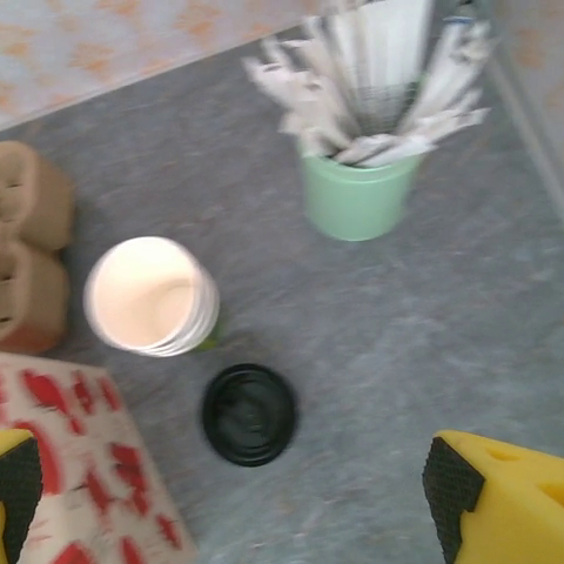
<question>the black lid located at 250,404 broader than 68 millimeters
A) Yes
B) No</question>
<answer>A</answer>
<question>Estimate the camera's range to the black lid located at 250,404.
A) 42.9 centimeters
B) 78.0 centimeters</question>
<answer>A</answer>
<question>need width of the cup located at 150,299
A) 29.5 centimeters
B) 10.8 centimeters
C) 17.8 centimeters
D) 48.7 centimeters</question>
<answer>B</answer>
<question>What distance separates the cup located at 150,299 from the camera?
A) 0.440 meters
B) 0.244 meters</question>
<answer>A</answer>
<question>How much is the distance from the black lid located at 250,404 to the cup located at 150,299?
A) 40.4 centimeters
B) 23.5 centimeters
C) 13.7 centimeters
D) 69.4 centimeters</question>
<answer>C</answer>
